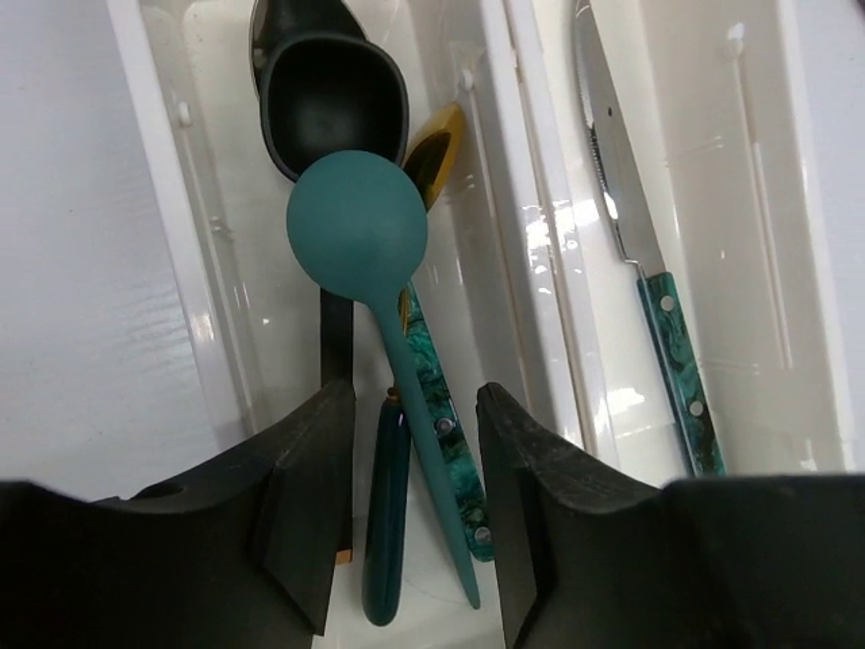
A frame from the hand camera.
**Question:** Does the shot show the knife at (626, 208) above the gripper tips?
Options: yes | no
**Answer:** yes

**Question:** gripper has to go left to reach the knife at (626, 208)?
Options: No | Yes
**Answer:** No

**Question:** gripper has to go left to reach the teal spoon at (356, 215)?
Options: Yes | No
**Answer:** Yes

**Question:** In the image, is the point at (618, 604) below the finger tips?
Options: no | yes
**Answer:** yes

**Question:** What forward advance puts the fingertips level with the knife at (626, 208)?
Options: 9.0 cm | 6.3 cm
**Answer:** 9.0 cm

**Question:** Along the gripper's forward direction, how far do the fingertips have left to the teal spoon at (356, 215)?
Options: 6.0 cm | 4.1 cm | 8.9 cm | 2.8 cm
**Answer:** 4.1 cm

